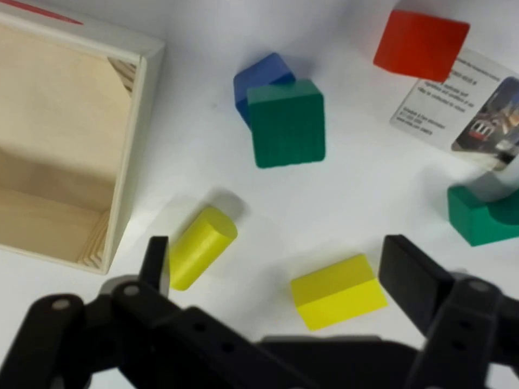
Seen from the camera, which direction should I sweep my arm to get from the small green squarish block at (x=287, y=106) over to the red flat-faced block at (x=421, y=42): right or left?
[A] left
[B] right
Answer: B
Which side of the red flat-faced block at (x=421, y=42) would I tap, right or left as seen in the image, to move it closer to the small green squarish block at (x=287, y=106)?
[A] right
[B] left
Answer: A
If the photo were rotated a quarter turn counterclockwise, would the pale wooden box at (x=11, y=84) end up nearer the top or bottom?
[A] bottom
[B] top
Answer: A
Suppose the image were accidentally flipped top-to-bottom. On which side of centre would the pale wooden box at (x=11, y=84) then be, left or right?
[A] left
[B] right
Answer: A
